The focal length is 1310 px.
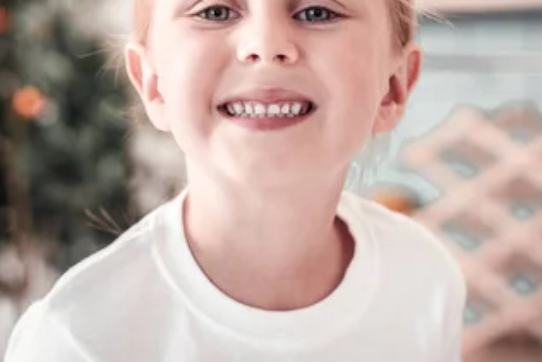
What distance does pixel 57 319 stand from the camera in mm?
601

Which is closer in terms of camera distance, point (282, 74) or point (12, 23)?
point (282, 74)

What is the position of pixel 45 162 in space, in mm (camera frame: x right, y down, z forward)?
(-476, -40, 2758)

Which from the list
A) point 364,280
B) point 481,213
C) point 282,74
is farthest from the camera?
point 481,213

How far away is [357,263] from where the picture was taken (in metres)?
0.70

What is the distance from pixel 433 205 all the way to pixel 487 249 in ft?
0.46

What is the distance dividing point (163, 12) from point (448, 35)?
2029 mm

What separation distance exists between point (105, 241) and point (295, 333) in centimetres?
202

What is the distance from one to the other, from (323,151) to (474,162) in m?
1.97

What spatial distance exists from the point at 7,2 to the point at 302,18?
2407 millimetres

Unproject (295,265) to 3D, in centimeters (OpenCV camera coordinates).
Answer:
(1, 4, 66)

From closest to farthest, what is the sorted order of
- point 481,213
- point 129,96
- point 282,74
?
point 282,74
point 481,213
point 129,96

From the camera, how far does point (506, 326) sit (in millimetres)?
2346

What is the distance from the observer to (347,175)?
0.67 metres

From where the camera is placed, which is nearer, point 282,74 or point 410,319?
point 282,74

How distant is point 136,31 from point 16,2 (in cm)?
231

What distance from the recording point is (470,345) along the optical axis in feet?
7.79

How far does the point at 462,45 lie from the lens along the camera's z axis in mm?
2595

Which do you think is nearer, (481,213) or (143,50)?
(143,50)

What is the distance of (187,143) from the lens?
1.95 feet

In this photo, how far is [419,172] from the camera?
257 cm

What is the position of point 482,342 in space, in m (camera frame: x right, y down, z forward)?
(0.38, 0.29, 2.38)

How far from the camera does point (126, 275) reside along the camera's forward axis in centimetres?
63
